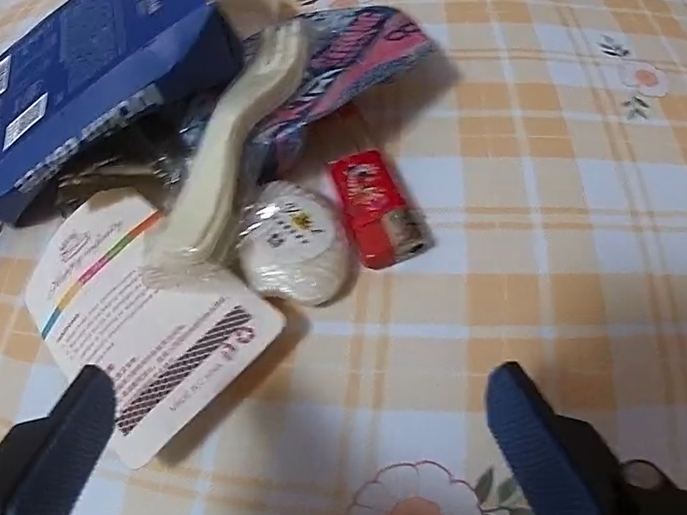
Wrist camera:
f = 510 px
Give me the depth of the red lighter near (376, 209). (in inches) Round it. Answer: 7 inches
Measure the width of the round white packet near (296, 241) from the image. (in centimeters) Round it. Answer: 4 centimeters
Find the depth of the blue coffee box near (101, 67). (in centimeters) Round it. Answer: 20 centimeters
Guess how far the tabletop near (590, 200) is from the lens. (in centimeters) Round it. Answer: 17 centimeters
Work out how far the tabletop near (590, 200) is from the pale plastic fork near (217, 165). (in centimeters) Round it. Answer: 14 centimeters
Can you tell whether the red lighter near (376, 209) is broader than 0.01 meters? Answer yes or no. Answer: Yes
